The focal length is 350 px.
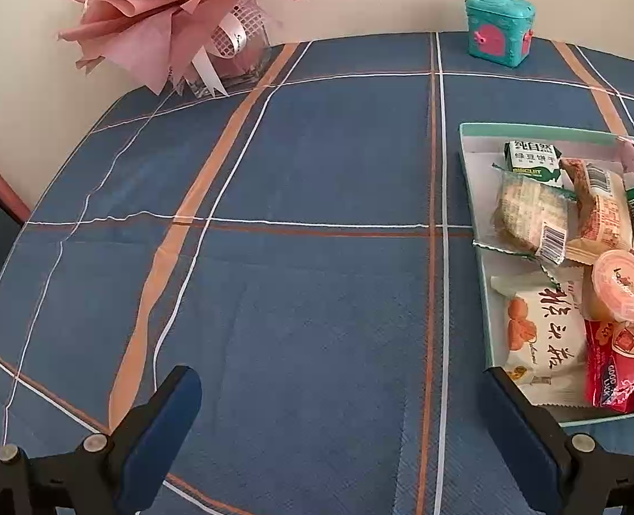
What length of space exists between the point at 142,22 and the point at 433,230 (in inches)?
14.96

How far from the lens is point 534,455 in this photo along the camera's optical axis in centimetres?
6.2

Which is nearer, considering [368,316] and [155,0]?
[368,316]

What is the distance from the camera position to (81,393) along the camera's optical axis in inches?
9.21

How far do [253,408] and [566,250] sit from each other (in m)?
0.22

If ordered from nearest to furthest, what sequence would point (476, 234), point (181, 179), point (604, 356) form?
point (604, 356)
point (476, 234)
point (181, 179)

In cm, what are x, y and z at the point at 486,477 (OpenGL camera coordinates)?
(8.9, -11.7, -14.2)

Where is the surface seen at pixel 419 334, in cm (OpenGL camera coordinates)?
(6.1, -4.6, -19.9)

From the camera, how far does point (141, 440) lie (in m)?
0.07

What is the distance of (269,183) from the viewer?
307mm

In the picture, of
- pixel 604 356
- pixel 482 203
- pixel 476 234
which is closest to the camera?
pixel 604 356

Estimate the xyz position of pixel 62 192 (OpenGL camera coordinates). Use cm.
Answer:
(-41.6, 11.0, -44.9)

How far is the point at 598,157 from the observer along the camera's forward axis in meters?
0.23

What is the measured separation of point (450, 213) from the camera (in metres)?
0.24

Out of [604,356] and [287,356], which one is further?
[287,356]

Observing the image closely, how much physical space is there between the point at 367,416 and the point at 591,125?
1.147 ft

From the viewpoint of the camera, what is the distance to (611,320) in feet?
0.45

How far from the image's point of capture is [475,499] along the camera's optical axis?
13.7 cm

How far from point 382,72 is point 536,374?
36.5 centimetres

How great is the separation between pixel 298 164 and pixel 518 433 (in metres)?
0.28

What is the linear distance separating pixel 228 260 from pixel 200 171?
0.13 metres

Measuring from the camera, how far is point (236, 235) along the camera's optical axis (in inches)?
11.09

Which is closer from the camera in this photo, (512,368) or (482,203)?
(512,368)
